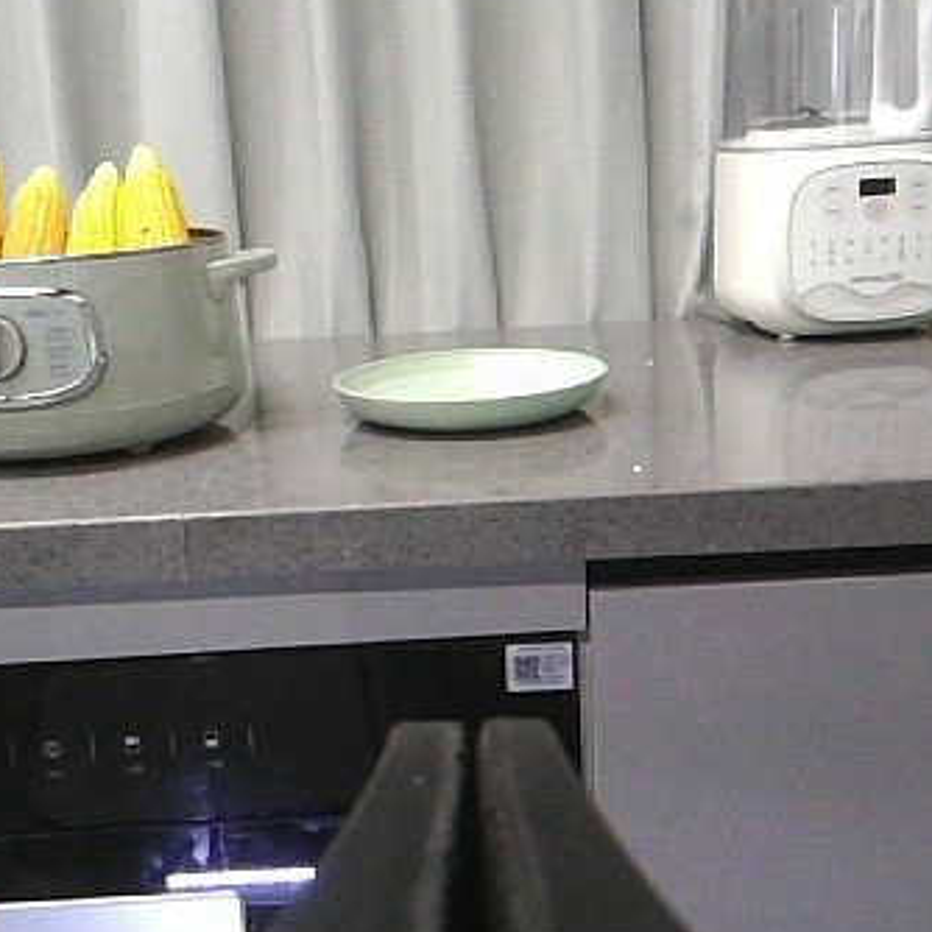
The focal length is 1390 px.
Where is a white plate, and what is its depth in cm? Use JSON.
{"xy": [397, 403], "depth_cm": 91.1}
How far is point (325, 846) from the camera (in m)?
0.847
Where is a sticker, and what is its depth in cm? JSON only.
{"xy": [539, 668], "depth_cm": 81.7}
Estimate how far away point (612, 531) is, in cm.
78.1
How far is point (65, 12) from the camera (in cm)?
129.8
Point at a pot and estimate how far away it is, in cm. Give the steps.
Position in the image: (48, 355)
Endpoints: (53, 259), (66, 454)
Apparent span = √((66 − 53)² + (454 − 259)²) = 195 px
Physical span ≈ 12.1 cm
Distance = focal length × physical span / apparent span = 1390 × 12.1 / 195 = 86.3 cm
